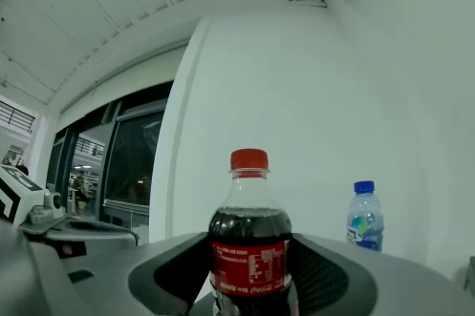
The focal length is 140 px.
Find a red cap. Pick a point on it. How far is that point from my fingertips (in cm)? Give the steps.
Where the fingertips would meet: pixel (242, 233), depth ~ 10.7 cm
Red cap: pixel (249, 160), depth ~ 9.7 cm
Forward = object depth - fingertip depth = 9.7 - 10.7 = -1.0 cm
Right of the fingertips ~ 0.6 cm
Down from the fingertips ~ -5.6 cm
Distance = sqrt(forward**2 + right**2 + down**2) = sqrt((-1.0)**2 + 0.6**2 + (-5.6)**2) = 5.7 cm
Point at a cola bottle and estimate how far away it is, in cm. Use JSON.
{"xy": [251, 277], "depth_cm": 7.2}
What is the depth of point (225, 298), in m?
0.075
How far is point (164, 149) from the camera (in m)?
0.556
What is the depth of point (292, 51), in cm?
59.7
